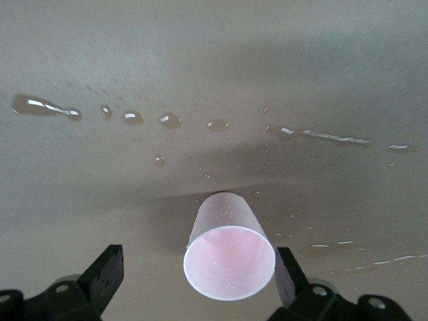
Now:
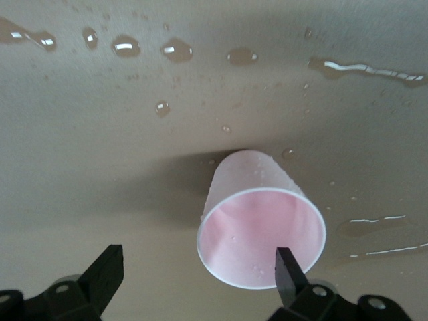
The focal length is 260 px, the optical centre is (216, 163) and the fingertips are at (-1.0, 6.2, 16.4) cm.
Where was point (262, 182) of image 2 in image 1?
[228, 222]
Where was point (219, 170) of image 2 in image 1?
[201, 209]
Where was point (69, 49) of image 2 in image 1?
[90, 120]
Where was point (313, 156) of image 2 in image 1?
[275, 196]
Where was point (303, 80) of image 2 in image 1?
[263, 141]
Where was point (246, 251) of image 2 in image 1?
[222, 271]
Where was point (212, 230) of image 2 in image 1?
[195, 254]
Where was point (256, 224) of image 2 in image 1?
[230, 250]
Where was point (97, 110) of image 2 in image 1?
[109, 162]
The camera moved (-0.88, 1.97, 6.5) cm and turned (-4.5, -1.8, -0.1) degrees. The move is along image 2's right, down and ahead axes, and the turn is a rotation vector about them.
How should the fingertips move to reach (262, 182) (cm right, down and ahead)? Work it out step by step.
Same point in image 1: (228, 222)
Lens distortion: small
With the camera's turn undone = (228, 222) rotated by (4.5, 1.8, 0.1) degrees = (236, 201)
Shift in x = 236 - 262 = -26 px
Pixels from centre = 236 - 216 = 20 px
Depth = (focal length * move right - pixels from centre * move ahead) / shift = (260 * (-0.88) - 20 * 6.5) / (-26) = (-228.8 - 130) / (-26) = -358.8 / (-26) = 13.8 cm
Right of the camera = (x - centre x) * depth / focal length = (262 - 216) * 13.8 / 260 = 2.4 cm
Down from the camera = (y - centre y) * depth / focal length = (182 - 163) * 13.8 / 260 = 1.0 cm
From the fingertips = (right, down, depth) - fingertips = (2.4, 1.0, 13.8) - (-1.0, 6.2, 16.4) = (3.4, -5.2, -2.6) cm
Between the fingers? no
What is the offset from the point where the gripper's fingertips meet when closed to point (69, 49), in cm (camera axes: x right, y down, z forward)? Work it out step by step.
Same point in image 1: (90, 120)
Lens distortion: small
With the camera's turn undone = (90, 120) rotated by (4.5, 1.8, 0.1) degrees = (98, 99)
Shift in y = 99 - 49 = 50 px
Pixels from centre = 99 - 163 = -64 px
Depth = (focal length * move down - pixels from centre * move ahead) / shift = (260 * 1.97 - (-64) * 6.5) / 50 = (512.2 - (-416)) / 50 = 928.2 / 50 = 18.6 cm
Right of the camera = (x - centre x) * depth / focal length = (69 - 216) * 18.6 / 260 = -10.5 cm
Down from the camera = (y - centre y) * depth / focal length = (49 - 163) * 18.6 / 260 = -8.2 cm
From the fingertips = (right, down, depth) - fingertips = (-10.5, -8.2, 18.6) - (-1.0, 6.2, 16.4) = (-9.5, -14.4, 2.2) cm
Between the fingers? no
